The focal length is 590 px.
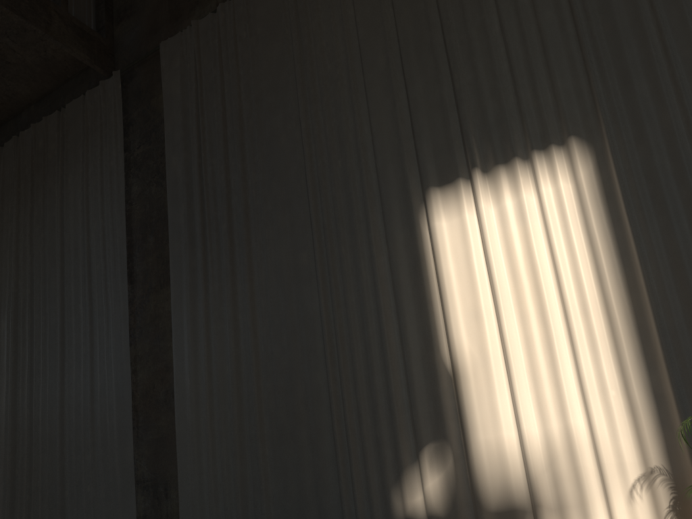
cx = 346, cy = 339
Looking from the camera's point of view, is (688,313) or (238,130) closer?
(688,313)

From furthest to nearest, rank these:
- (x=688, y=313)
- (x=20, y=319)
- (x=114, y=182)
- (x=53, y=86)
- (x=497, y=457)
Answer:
(x=53, y=86) > (x=20, y=319) > (x=114, y=182) > (x=497, y=457) > (x=688, y=313)

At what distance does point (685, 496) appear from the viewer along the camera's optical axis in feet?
17.1

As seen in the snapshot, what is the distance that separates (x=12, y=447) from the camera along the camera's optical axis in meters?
10.2

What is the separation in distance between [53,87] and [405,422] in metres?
9.87

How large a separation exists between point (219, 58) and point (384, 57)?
293 centimetres

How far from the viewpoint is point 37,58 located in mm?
10737

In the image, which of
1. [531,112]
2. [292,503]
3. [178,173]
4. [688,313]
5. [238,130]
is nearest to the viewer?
[688,313]

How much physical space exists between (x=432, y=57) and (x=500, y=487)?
505cm

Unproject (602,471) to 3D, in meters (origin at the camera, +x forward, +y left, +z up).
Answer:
(5.50, -2.37, -1.22)

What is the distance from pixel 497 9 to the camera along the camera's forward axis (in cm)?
684

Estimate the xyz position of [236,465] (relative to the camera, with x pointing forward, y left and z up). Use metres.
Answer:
(7.61, 1.40, -1.62)

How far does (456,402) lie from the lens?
6.40 metres

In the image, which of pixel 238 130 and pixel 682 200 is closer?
pixel 682 200

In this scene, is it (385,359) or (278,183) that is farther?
(278,183)

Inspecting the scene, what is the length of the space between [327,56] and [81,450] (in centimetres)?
690

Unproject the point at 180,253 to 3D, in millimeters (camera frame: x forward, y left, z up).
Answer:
(8854, 2463, 1293)

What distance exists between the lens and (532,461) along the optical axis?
5.78 meters

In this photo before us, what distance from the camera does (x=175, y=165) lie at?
30.2 ft

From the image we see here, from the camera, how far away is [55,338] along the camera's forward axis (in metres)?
10.1

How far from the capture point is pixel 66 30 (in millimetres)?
9887

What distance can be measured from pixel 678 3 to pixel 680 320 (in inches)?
124

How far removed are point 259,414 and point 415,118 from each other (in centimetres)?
411
